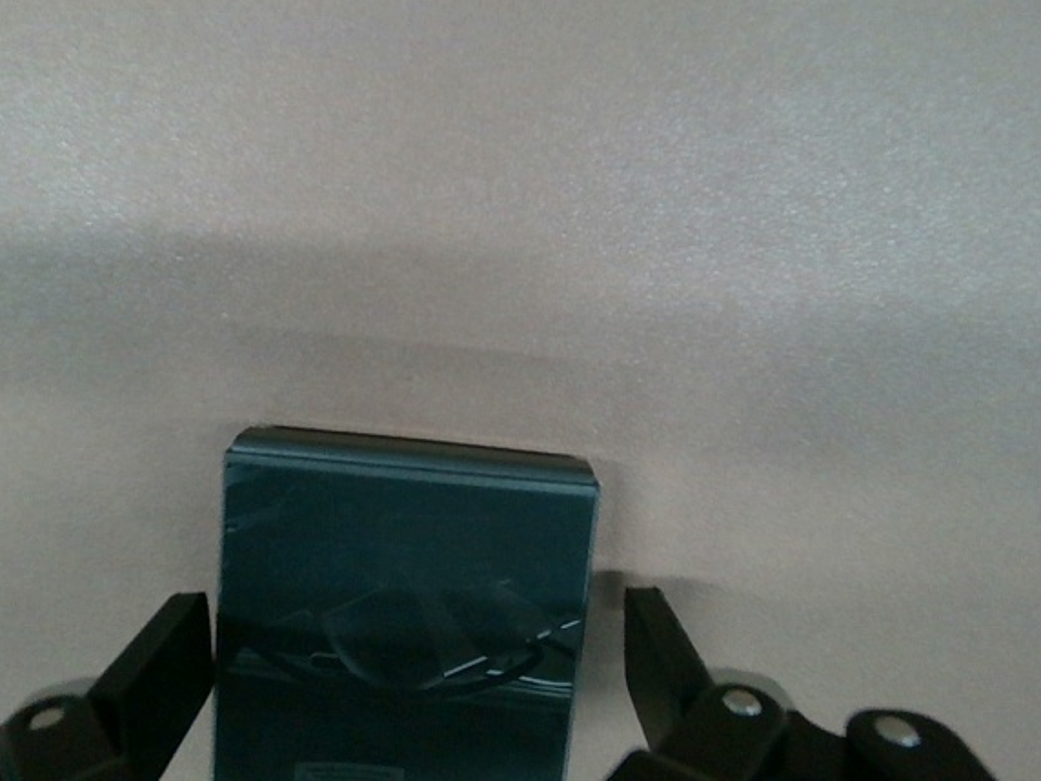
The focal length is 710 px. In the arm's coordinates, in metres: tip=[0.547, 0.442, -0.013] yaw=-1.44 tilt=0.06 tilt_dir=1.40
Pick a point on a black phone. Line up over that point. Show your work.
Black phone: pixel (403, 619)
Going straight down, the gripper lands at: (418, 603)
Offset right in the picture ≈ 0.001 m
Offset up in the picture ≈ 0.011 m (measured parallel to the ground, though from here the point appears below the landing spot)
Picture right, in the arm's axes = (cos(yaw), sin(yaw)) = (cos(-1.44), sin(-1.44)) = (0.130, -0.991)
Picture up, in the arm's axes = (-sin(yaw), cos(yaw)) = (0.991, 0.130)
Move = offset right × picture right + offset up × picture up = 0.001 × (0.130, -0.991) + 0.011 × (0.991, 0.130) = (0.011, 0.000) m
Goal = tip + move = (0.547, 0.442) + (0.011, 0.000) = (0.558, 0.442) m
Length of the move = √(0.011² + 0.000²) = 0.011 m
Lined up before moving (within 0.02 m)? 0.011 < 0.02, so yes
